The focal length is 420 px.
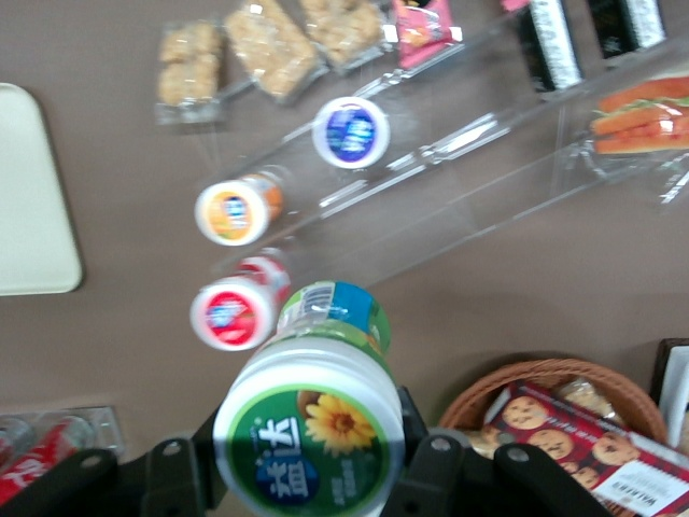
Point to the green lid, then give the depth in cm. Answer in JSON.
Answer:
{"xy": [309, 446], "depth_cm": 11.4}

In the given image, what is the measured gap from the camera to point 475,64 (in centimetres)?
46.1

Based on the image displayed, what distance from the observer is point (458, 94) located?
471mm

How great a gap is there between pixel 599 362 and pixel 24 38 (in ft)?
2.70

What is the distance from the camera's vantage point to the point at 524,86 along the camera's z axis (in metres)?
0.46

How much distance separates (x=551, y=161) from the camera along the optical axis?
484 mm

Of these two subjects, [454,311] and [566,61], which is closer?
[566,61]

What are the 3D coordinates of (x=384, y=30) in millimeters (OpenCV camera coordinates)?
(36, -232, 419)

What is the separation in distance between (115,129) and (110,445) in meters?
0.47

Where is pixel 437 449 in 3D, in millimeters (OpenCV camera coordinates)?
(22, 47, 101)

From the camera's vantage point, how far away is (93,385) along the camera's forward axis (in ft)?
2.01

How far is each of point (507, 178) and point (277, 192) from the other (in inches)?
10.78

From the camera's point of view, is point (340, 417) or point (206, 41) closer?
point (340, 417)

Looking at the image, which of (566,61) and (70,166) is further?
(70,166)

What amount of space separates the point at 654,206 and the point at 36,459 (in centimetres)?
87.8

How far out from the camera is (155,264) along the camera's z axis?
0.55m

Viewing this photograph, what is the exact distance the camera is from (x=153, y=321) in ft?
1.89

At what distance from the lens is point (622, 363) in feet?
1.80
